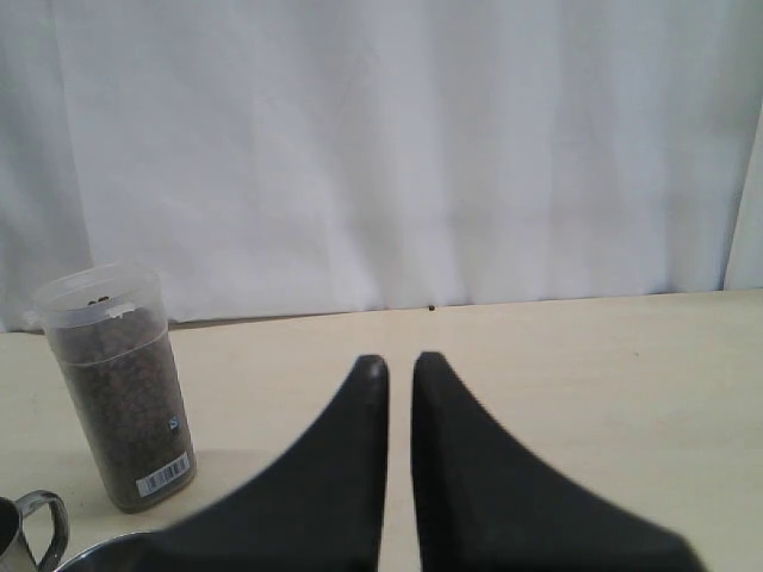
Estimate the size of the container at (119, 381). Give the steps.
True size ≈ 18.1 cm
Edges: (86, 270), (169, 496)
Size in pixels = √((169 - 86)² + (496 - 270)²) = 241 px
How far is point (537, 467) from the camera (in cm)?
7.5
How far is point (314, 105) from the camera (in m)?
0.64
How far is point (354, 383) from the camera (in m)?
0.10
